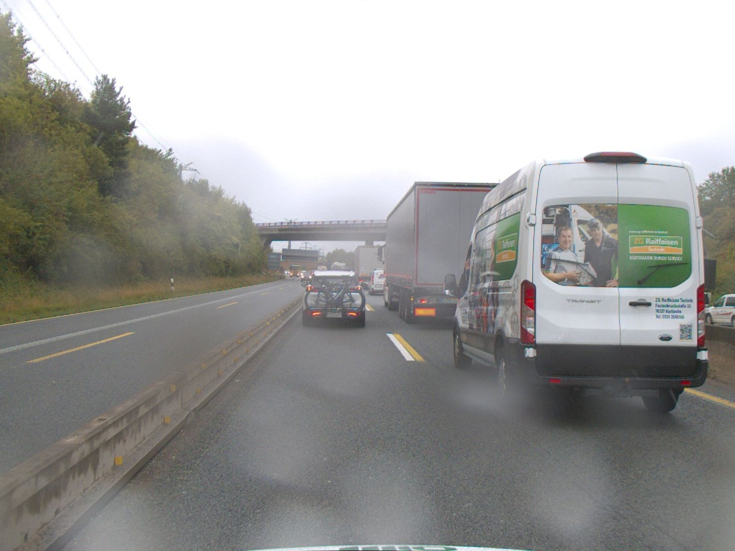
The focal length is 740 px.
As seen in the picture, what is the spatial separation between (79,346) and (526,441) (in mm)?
10643

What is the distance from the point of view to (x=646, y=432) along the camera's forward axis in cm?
746

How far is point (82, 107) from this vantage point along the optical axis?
5032 centimetres

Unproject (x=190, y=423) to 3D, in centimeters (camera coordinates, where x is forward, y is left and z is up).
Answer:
(724, 173, -138)

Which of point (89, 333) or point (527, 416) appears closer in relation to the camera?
point (527, 416)

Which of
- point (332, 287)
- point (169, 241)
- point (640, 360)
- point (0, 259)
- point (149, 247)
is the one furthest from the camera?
point (169, 241)

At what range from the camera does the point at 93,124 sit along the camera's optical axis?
5207cm

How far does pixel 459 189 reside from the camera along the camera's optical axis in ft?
67.9

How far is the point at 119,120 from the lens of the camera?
52.8 meters

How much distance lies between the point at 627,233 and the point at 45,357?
9876mm

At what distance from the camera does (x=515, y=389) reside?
7.63 metres

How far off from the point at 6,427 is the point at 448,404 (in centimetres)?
476

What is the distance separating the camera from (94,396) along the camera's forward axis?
8891 millimetres

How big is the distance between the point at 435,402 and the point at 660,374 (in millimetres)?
2843

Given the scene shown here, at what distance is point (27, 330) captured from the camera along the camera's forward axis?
59.6 feet

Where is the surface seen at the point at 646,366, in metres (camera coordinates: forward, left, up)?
(7.48, -2.80, -0.87)

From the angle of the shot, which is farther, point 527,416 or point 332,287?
point 332,287

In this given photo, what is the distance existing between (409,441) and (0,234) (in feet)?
81.2

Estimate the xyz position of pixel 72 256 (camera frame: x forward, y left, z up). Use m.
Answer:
(33.93, 13.55, 0.80)

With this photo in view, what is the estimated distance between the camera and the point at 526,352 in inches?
304

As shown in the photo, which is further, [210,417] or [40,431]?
[210,417]

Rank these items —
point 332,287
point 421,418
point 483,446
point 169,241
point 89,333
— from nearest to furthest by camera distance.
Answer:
point 483,446
point 421,418
point 89,333
point 332,287
point 169,241

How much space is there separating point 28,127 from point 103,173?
23.4 ft
